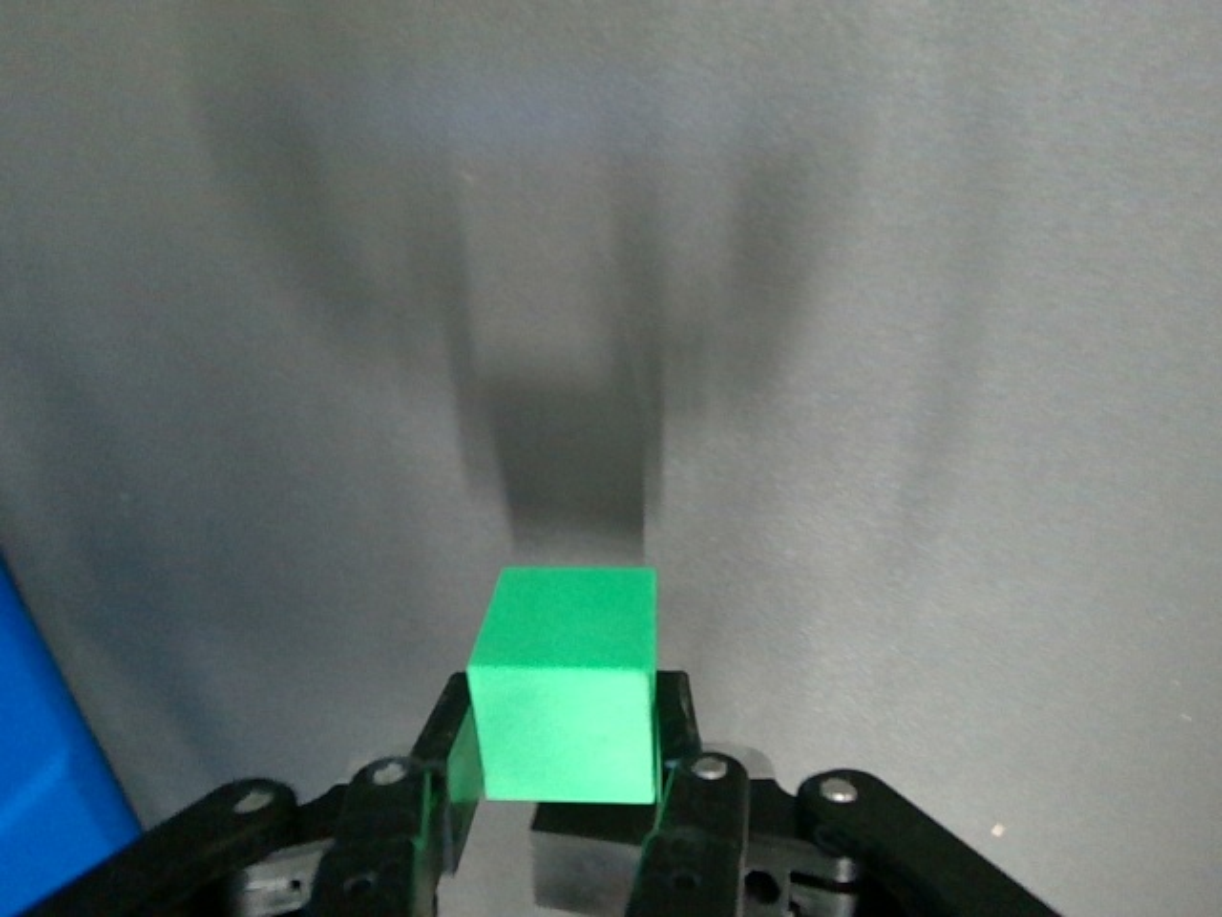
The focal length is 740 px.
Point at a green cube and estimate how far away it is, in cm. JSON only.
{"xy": [562, 669], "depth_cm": 13.7}
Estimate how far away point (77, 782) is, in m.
0.255
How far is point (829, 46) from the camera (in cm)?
13.8
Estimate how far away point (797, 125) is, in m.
0.145
